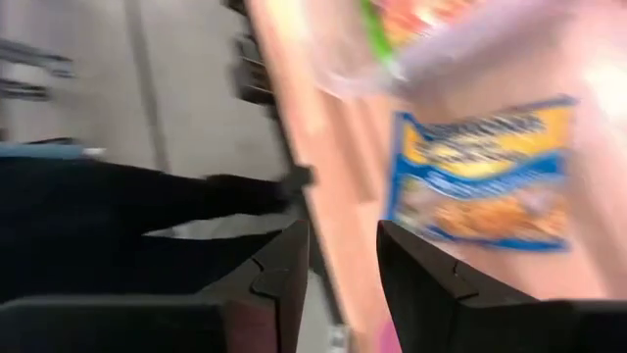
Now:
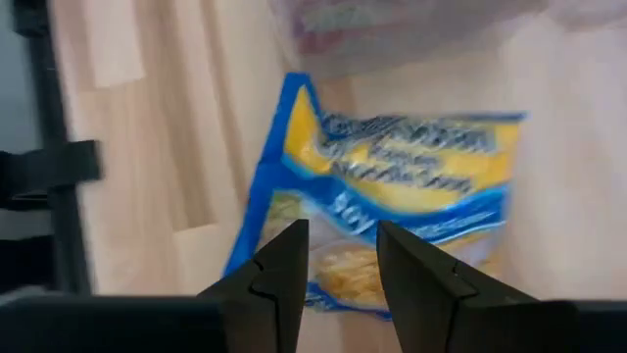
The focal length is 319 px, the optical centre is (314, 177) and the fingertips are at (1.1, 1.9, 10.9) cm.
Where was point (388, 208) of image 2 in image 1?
[466, 178]
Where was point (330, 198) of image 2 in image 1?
[430, 177]
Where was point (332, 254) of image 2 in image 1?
[437, 206]
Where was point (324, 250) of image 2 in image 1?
[432, 204]
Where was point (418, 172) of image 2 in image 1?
[485, 152]
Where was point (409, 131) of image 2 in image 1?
[477, 128]
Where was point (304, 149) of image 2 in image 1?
[412, 152]
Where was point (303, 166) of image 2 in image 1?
[413, 161]
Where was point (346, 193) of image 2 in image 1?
[438, 173]
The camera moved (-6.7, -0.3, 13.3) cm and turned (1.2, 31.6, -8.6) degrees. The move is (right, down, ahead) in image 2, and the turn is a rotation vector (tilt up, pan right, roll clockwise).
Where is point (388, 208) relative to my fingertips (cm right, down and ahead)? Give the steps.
Match in image 1: (466, 178)
Lens distortion: small
Without the rotation = (466, 178) rotated by (-1.2, -31.6, 8.6) degrees = (278, 192)
Parallax in x = 278 - 388 = -110 px
Pixels from centre = 278 - 314 = -36 px
Depth = (focal length * move right - pixels from centre * move ahead) / parallax = (319 * (-6.7) - (-36) * 13.3) / (-110) = (-2137.3 - (-478.8)) / (-110) = -1658.5 / (-110) = 15.1 cm
Right of the camera = (x - centre x) * depth / focal length = (388 - 314) * 15.1 / 319 = 3.5 cm
Down from the camera = (y - centre y) * depth / focal length = (208 - 177) * 15.1 / 319 = 1.5 cm
Offset = (right, down, depth) - fingertips = (3.5, 1.5, 15.1) - (1.1, 1.9, 10.9) = (2.4, -0.4, 4.2) cm
Between the fingers? no
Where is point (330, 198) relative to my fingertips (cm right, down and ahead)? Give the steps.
Match in image 1: (430, 177)
Lens distortion: small
Without the rotation = (430, 177) rotated by (-1.2, -31.6, 8.6) degrees = (247, 187)
Parallax in x = 247 - 330 = -83 px
Pixels from centre = 247 - 314 = -67 px
Depth = (focal length * move right - pixels from centre * move ahead) / parallax = (319 * (-6.7) - (-67) * 13.3) / (-83) = (-2137.3 - (-891.1)) / (-83) = -1246.2 / (-83) = 15.0 cm
Right of the camera = (x - centre x) * depth / focal length = (330 - 314) * 15.0 / 319 = 0.8 cm
Down from the camera = (y - centre y) * depth / focal length = (198 - 177) * 15.0 / 319 = 1.0 cm
Offset = (right, down, depth) - fingertips = (0.8, 1.0, 15.0) - (1.1, 1.9, 10.9) = (-0.3, -0.9, 4.1) cm
Between the fingers? no
